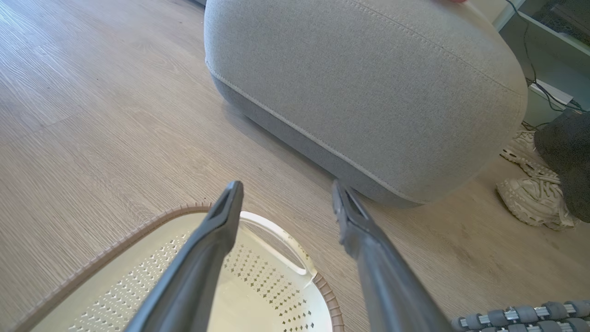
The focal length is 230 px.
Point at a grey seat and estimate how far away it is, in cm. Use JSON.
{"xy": [369, 91], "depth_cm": 33.9}
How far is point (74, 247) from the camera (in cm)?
31.8
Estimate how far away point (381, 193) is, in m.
0.439
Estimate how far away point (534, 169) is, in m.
0.808
